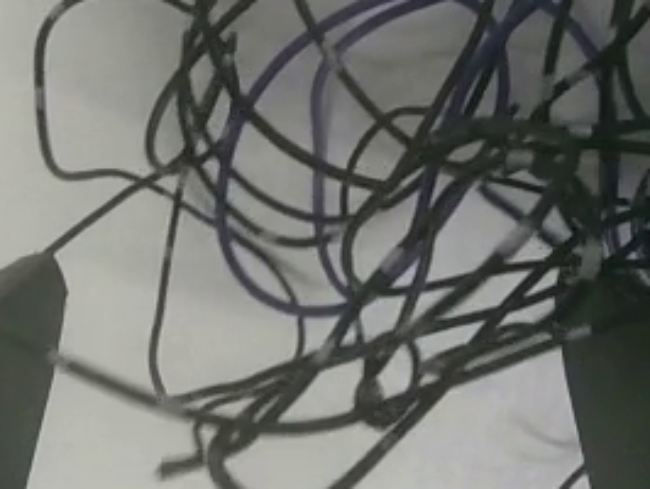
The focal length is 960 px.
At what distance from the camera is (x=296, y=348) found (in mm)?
196

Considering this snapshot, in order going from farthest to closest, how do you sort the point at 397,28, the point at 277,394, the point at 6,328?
the point at 277,394 → the point at 397,28 → the point at 6,328

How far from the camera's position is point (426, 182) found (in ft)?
0.546

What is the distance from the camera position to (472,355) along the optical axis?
0.184 metres

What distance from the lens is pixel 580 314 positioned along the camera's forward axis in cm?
14.0

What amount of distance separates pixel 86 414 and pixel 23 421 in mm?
94

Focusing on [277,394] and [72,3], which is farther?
[277,394]

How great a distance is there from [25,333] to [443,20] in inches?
3.16

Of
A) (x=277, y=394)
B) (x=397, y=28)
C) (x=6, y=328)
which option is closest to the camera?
(x=6, y=328)

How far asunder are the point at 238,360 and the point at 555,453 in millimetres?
67

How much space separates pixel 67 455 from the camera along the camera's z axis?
0.235 metres

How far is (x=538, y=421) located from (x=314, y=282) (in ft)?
0.170

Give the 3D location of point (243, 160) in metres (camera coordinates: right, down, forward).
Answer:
(-0.015, -0.016, 0.175)

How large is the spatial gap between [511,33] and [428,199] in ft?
0.111

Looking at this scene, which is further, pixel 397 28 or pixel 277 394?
pixel 277 394

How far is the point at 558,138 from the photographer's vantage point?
0.155m

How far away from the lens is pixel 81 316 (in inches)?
8.17

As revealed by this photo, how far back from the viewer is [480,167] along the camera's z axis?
16.2 cm

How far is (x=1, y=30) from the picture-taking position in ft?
0.567

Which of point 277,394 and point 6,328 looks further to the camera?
point 277,394

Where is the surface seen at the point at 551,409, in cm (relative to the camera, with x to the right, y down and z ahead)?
(4.4, 3.1, 18.6)

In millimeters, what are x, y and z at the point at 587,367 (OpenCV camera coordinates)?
(38, 17, 138)
